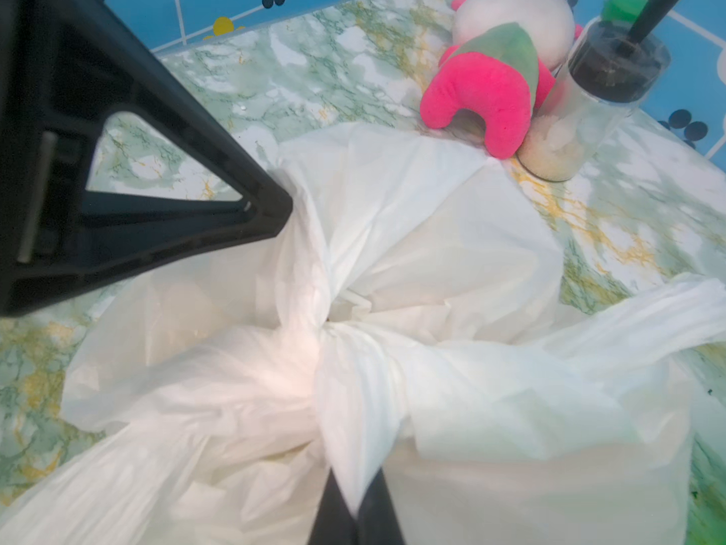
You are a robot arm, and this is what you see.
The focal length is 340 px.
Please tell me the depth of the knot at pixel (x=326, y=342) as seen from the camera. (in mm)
It's 107mm away.
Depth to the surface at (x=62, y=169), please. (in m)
About 0.067m.
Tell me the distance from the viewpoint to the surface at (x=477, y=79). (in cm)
It's roughly 30.0cm from the lens.
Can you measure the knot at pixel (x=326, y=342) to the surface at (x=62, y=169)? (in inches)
Just about 3.0in.
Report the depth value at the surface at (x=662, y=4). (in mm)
The camera is 232mm from the surface at (x=662, y=4).
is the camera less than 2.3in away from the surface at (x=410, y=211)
no
